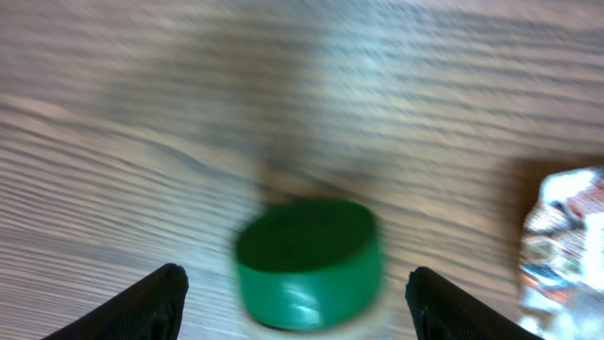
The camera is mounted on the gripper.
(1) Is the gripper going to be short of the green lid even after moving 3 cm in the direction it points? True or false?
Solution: false
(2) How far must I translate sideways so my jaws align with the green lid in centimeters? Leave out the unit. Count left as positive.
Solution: -1.2
